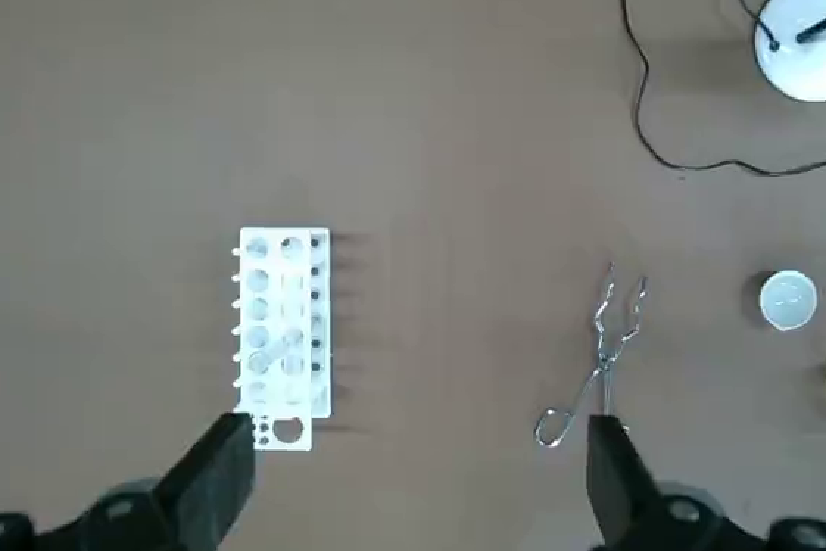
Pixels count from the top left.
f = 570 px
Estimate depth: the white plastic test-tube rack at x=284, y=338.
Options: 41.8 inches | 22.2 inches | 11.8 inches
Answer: 22.2 inches
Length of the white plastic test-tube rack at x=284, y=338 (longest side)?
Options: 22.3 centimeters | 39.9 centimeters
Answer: 22.3 centimeters
